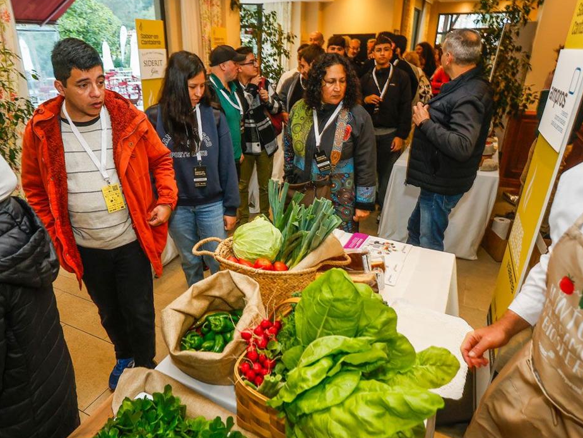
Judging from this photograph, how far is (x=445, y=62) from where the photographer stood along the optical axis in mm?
2342

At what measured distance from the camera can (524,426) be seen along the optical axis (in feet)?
3.27

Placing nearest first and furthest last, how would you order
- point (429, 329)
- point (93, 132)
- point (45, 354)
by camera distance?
point (45, 354)
point (429, 329)
point (93, 132)

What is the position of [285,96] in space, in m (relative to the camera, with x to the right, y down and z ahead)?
(-0.06, -1.40, 4.52)

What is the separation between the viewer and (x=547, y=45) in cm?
465

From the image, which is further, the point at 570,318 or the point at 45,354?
the point at 45,354

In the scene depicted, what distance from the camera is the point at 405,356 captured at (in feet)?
2.73

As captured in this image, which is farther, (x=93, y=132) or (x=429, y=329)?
(x=93, y=132)

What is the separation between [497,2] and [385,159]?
8.52ft

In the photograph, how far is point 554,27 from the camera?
177 inches

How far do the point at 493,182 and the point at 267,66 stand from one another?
397 centimetres

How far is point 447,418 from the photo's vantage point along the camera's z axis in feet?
6.09

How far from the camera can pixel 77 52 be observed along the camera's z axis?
5.02 ft

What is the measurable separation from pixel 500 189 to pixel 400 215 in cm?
256

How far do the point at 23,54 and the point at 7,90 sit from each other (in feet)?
3.27

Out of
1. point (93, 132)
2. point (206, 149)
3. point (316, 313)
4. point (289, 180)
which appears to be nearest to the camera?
point (316, 313)

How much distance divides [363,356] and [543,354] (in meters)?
0.55

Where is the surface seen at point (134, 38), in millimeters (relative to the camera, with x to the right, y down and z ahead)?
(-1918, -2193, 4907)

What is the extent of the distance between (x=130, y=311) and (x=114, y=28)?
408 cm

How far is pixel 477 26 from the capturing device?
501 inches

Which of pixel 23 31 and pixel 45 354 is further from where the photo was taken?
pixel 23 31

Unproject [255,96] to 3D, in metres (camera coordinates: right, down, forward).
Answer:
(-0.32, -1.09, 3.52)

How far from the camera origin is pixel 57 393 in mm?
1140
